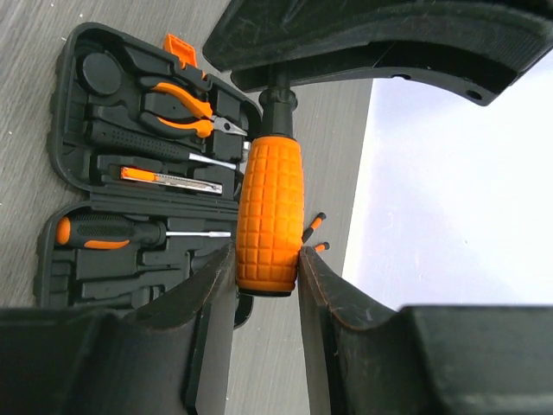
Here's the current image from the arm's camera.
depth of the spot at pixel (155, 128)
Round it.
I'd say 33 centimetres.

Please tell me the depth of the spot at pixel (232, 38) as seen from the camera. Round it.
The depth is 14 centimetres.

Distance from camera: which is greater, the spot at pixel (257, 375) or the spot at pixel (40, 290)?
It would be the spot at pixel (257, 375).

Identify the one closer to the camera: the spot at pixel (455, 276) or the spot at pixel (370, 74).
The closer one is the spot at pixel (370, 74).

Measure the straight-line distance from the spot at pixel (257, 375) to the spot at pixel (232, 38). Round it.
roughly 50 centimetres

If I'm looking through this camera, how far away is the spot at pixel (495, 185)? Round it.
66 centimetres, roughly.

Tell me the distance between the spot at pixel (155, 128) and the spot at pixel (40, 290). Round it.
Around 17 centimetres.

